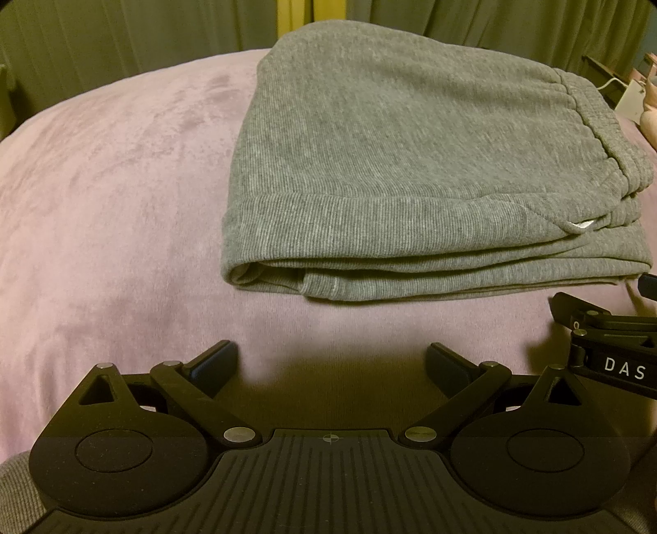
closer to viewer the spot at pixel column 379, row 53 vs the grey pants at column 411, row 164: the grey pants at column 411, row 164
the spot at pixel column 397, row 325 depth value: 14.3 cm
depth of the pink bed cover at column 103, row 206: 18.2 cm
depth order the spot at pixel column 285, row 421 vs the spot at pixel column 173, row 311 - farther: the spot at pixel column 173, row 311
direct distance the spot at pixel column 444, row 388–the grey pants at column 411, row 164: 10.2 cm
